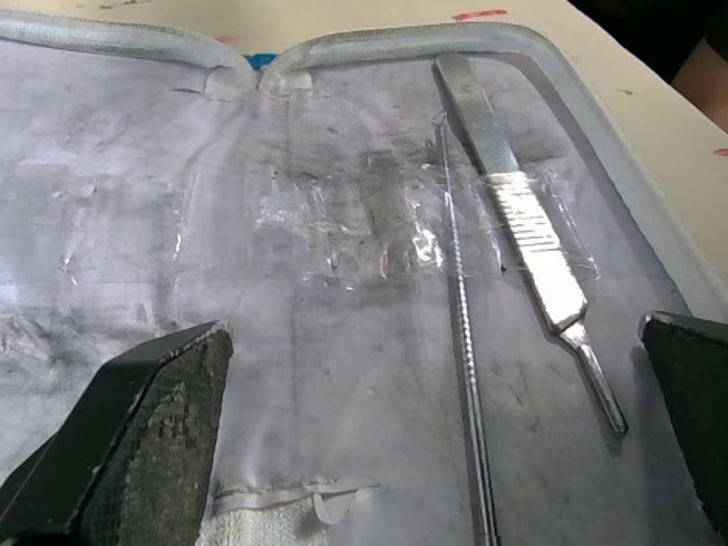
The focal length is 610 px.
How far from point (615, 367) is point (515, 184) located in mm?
49

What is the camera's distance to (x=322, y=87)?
157mm

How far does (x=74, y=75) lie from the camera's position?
6.16 inches

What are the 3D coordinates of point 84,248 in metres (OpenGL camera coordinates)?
(-0.050, 0.004, -0.111)

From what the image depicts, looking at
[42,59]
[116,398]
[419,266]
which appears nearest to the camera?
[116,398]

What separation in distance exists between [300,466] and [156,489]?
0.024m

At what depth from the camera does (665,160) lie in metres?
0.145

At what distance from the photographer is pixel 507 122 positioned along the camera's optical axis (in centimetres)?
14.8

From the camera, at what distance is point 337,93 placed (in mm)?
154

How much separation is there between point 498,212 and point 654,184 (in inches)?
1.48

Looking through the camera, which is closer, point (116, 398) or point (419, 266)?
point (116, 398)

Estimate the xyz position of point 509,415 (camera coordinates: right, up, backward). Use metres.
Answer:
(0.022, -0.022, -0.092)

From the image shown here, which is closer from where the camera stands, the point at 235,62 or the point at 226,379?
the point at 226,379

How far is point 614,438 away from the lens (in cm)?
9.0

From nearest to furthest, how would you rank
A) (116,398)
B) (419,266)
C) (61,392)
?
(116,398), (61,392), (419,266)

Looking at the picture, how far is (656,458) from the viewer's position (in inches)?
3.43

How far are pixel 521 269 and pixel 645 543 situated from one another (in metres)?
0.051

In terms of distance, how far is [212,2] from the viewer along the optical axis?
208 millimetres

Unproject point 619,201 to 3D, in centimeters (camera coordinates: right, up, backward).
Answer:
(5.4, 1.5, -12.7)

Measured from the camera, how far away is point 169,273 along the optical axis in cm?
11.0

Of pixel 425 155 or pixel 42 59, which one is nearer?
pixel 425 155

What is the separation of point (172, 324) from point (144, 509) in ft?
0.144

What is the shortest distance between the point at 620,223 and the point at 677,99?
68mm
